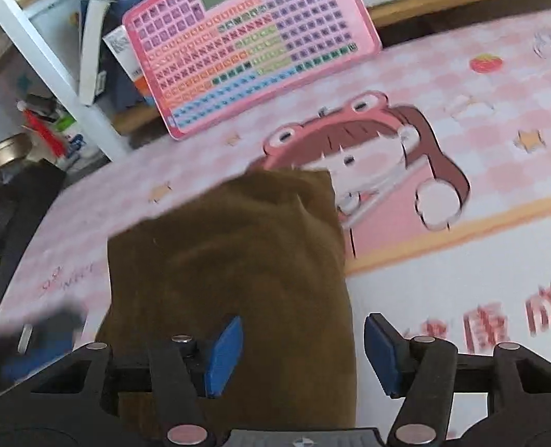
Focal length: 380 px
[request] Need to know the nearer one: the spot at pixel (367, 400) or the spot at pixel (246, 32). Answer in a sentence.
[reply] That's the spot at pixel (367, 400).
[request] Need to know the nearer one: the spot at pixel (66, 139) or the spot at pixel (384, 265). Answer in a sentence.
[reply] That's the spot at pixel (384, 265).
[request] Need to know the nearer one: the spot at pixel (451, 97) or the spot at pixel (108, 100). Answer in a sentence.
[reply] That's the spot at pixel (451, 97).
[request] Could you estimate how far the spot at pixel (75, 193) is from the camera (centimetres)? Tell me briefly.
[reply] 64.5cm from the camera.
